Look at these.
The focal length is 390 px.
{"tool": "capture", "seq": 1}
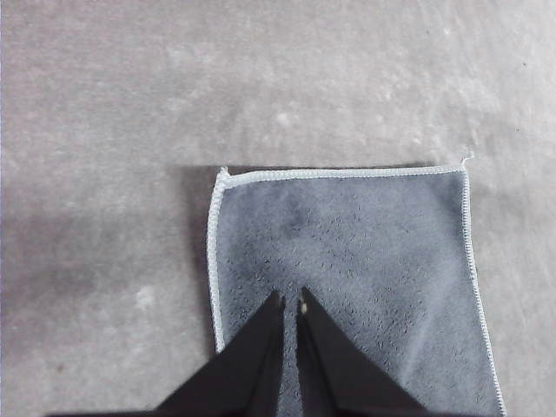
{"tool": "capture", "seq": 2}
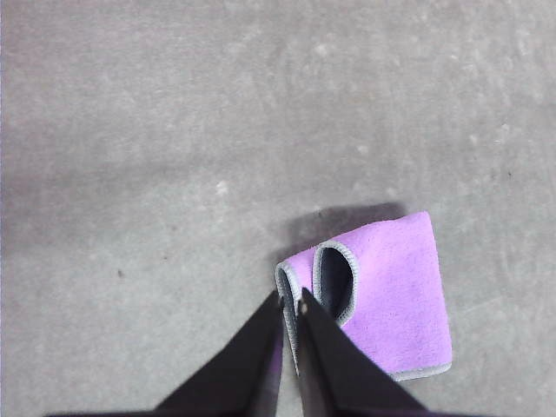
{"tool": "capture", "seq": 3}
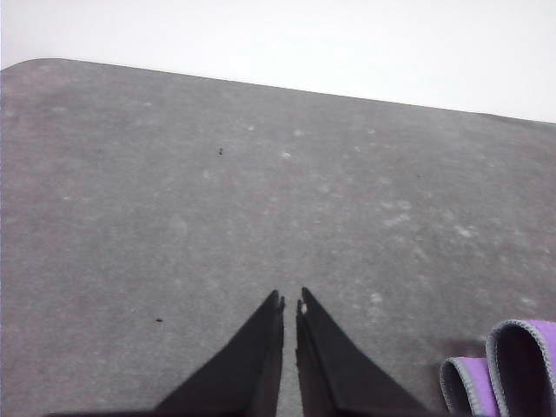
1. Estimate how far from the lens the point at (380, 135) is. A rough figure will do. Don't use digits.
Fifty-nine centimetres.
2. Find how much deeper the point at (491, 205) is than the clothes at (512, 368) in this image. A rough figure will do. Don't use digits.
Twenty-two centimetres.
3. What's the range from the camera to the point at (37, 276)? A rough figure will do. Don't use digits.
Twenty-seven centimetres.
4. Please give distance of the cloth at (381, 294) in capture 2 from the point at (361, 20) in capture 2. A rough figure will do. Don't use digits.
Twenty-four centimetres.
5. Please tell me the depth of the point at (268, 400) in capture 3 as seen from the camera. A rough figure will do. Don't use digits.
Nine centimetres.
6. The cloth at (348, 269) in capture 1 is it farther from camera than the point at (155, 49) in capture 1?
Yes.
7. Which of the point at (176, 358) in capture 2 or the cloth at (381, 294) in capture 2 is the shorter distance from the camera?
The point at (176, 358) in capture 2.
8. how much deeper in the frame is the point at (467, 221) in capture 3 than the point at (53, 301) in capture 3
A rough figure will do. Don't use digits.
Sixteen centimetres.
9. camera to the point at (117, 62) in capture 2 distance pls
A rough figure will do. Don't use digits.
Twenty-seven centimetres.
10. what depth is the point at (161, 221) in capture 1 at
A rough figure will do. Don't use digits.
Twenty-one centimetres.
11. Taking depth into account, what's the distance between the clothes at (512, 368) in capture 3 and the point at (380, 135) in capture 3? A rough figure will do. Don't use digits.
Forty-one centimetres.
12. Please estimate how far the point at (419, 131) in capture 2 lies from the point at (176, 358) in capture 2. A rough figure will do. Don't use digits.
Twenty-eight centimetres.
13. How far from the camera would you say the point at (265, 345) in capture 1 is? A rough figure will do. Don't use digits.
Nine centimetres.
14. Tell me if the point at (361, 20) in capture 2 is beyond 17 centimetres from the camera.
Yes.
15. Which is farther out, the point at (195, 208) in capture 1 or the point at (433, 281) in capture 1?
The point at (433, 281) in capture 1.
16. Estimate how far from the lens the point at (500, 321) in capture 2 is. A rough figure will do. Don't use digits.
Thirty-seven centimetres.
